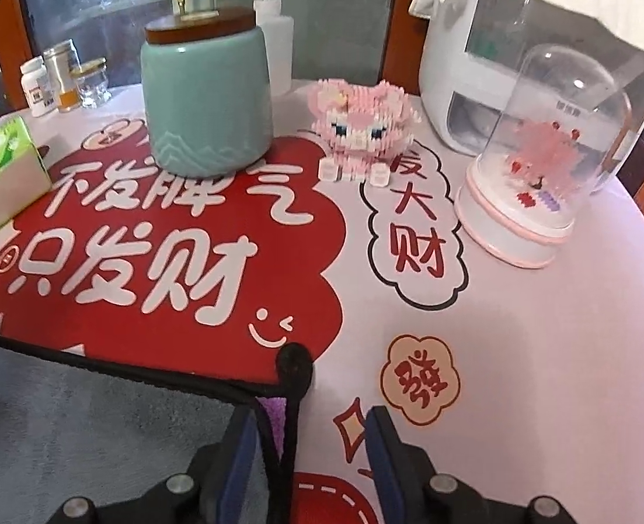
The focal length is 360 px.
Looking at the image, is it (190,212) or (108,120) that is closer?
(190,212)

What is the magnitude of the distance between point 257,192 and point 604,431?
1.080 ft

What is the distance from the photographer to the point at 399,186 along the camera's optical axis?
0.312 meters

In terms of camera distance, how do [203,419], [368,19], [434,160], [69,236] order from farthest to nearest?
[368,19]
[434,160]
[69,236]
[203,419]

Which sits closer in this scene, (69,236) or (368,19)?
(69,236)

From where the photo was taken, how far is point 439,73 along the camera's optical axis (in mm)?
325

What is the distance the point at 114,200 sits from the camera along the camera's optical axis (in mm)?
278

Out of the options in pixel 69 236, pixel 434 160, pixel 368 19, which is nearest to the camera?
pixel 69 236

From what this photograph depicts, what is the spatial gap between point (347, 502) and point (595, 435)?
7.26 inches

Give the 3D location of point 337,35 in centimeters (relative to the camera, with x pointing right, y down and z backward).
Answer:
(2.6, -34.0, -45.7)

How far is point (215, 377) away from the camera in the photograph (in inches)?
7.35

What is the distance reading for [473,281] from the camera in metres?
0.249

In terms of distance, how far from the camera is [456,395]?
0.624 feet

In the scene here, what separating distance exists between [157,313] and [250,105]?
0.570 feet

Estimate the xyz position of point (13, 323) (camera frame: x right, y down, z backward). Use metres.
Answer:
(-0.232, 0.034, -0.191)

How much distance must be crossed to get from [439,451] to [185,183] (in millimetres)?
283

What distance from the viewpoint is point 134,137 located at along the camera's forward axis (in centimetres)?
35.0

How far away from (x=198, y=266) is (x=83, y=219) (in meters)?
0.133

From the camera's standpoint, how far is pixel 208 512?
62mm

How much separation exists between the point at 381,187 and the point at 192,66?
18.5 centimetres

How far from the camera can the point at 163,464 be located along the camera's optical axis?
0.143m

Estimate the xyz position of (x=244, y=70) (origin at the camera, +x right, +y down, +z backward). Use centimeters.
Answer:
(-5.6, -14.8, -24.1)

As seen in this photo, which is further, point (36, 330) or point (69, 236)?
point (69, 236)
